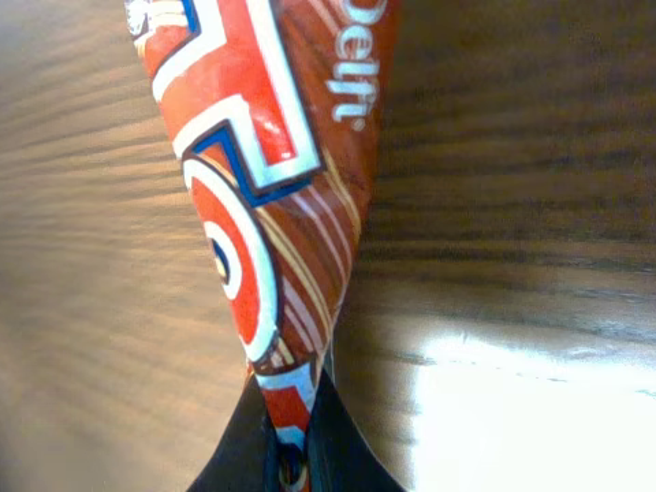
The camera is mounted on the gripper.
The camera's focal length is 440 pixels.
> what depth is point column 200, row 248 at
around 0.14 m
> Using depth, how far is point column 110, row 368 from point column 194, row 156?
around 0.16 m
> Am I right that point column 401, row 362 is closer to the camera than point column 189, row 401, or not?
yes
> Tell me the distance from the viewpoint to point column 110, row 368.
around 0.18 m
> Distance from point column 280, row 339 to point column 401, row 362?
around 0.06 m
